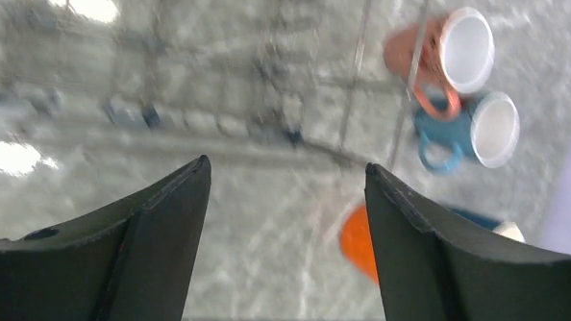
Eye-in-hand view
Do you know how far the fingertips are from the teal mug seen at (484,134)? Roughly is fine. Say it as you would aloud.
thirty-nine centimetres
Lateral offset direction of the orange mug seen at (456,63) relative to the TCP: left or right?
right
